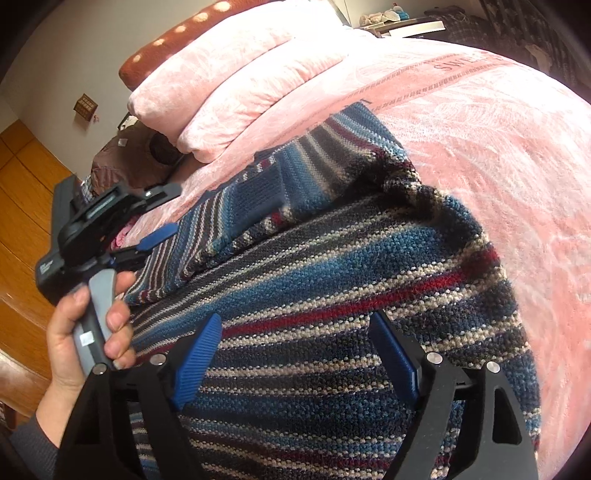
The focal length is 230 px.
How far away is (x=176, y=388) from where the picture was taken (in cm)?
6.2

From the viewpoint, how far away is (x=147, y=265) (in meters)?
0.366

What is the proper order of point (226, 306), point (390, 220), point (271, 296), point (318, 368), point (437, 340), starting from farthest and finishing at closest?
point (226, 306)
point (271, 296)
point (390, 220)
point (318, 368)
point (437, 340)

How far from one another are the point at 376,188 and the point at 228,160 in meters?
0.404

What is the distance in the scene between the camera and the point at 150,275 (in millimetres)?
335

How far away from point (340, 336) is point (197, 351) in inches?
3.43

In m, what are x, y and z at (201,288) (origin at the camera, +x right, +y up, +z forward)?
(-0.111, -0.044, 0.250)

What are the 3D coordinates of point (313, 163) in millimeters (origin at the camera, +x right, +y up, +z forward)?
(20, 97, 237)

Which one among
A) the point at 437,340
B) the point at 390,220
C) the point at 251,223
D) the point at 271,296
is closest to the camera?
the point at 437,340

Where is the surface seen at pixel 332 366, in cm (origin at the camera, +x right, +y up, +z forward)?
(2.3, -7.2, 12.7)

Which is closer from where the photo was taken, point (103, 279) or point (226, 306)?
point (103, 279)

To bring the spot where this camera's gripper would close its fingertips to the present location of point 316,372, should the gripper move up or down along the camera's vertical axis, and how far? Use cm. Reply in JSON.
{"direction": "down", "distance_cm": 4.1}

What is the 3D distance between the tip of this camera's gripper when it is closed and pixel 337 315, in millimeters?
31

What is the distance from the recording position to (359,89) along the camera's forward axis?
1.116ft

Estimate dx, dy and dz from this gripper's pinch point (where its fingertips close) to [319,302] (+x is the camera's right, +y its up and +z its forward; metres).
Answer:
(0.016, 0.000, 0.028)

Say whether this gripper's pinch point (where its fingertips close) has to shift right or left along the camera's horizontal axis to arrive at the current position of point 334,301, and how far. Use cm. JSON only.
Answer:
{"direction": "right", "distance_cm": 2.6}

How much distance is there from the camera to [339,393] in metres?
0.115

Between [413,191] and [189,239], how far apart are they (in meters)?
0.291

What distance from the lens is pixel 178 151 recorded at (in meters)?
0.773

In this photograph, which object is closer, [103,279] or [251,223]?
[103,279]

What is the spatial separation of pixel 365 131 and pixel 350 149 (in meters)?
0.033

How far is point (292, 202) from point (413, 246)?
0.123 m

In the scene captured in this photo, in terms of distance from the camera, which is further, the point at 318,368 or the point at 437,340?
the point at 318,368

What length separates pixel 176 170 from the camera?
783mm

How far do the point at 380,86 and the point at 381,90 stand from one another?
0.72 inches

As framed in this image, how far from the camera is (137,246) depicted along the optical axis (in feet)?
0.716

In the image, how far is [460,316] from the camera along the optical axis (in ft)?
0.315
